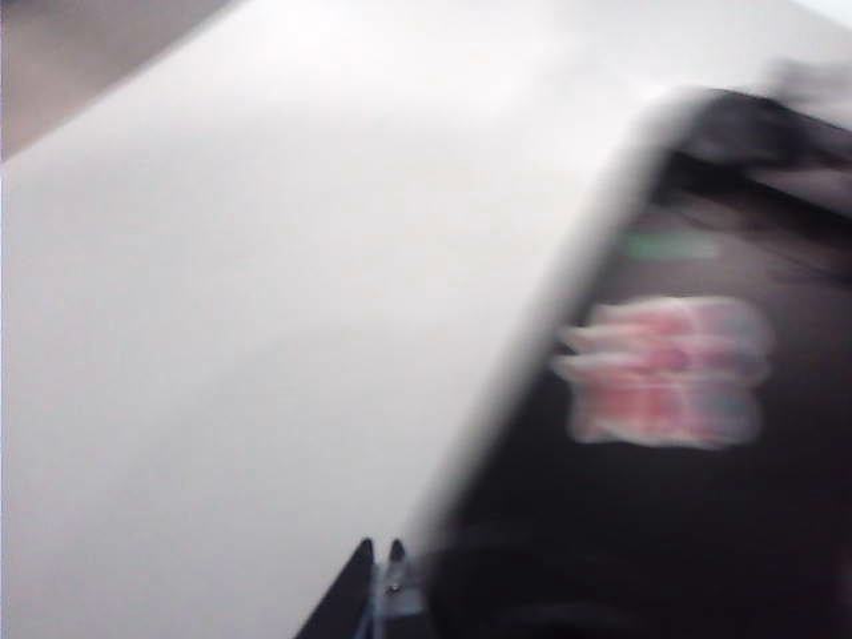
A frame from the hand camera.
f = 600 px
[request] Edge to edge, how wide is the red-and-white sticker?
[reply] ~0.055 metres
[request] How much distance separates the camera from the red-and-white sticker?
[reply] ~0.151 metres
